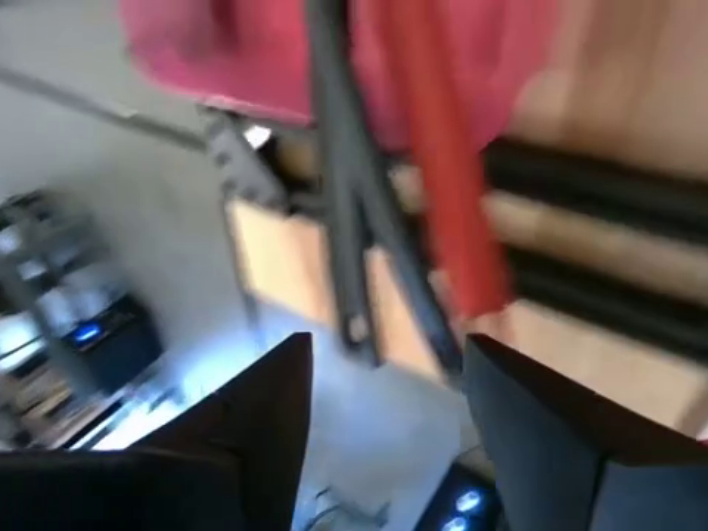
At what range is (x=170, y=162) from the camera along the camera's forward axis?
199.4 centimetres

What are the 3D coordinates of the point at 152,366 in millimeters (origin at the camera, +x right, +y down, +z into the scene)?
(-1503, 755, 3524)

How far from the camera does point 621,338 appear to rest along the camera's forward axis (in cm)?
21.1

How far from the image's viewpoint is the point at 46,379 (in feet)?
9.904

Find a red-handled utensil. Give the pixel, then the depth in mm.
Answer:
[438, 176], 149 mm

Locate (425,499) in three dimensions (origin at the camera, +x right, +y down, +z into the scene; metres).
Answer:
(0.357, 1.166, 2.367)

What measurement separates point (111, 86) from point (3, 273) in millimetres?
1301

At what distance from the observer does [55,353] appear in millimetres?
2836

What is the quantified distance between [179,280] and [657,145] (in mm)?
2617

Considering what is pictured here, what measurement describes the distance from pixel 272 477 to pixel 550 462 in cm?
4.1

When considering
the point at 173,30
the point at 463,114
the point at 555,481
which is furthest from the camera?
the point at 173,30

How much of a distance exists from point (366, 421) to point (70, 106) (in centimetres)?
205.7

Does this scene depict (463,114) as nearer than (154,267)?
Yes

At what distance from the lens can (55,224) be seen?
9.858 feet

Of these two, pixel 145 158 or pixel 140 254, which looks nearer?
pixel 145 158

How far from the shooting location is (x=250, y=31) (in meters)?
0.260

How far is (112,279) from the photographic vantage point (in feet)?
10.188

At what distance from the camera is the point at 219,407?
6.9cm
